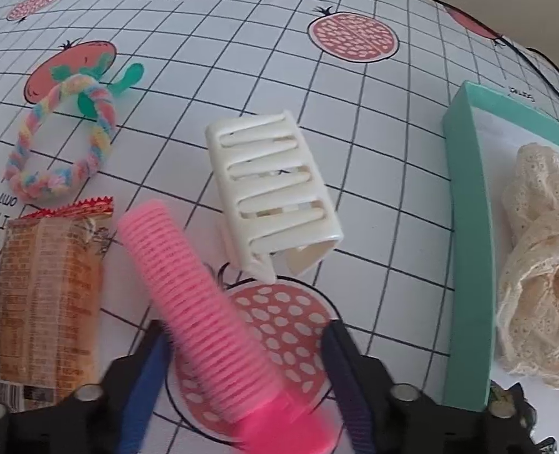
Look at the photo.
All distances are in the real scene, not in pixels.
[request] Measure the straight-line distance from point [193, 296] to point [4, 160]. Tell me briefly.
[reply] The distance is about 0.153 metres.
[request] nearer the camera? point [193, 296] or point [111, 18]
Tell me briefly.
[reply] Going with point [193, 296].
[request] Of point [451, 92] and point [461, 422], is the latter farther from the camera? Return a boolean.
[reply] False
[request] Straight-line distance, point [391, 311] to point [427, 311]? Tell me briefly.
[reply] 0.018 metres or so.
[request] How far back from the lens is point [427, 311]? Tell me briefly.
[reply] Depth: 0.135 metres.
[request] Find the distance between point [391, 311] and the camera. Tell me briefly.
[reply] I'd say 0.134 metres.
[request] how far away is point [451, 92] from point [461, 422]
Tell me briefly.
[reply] ~0.201 metres
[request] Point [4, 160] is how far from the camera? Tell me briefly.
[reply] Roughly 0.150 metres.
